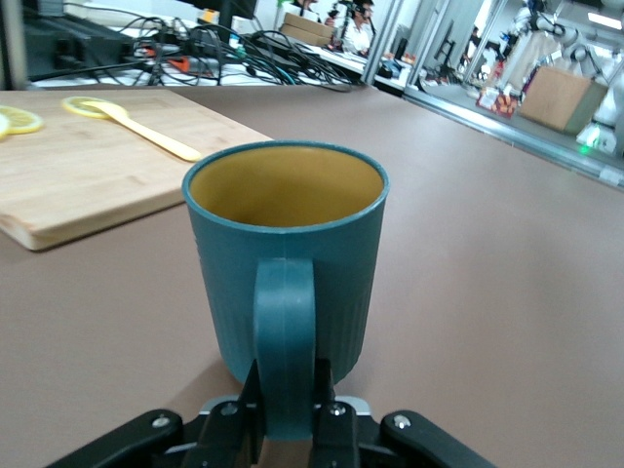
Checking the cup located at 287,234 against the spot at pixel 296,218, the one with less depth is the cup located at 287,234.
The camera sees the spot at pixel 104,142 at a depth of 35.7 centimetres.
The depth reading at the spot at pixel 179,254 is 27.7 centimetres.
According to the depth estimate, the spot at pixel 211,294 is 14.7 centimetres from the camera.
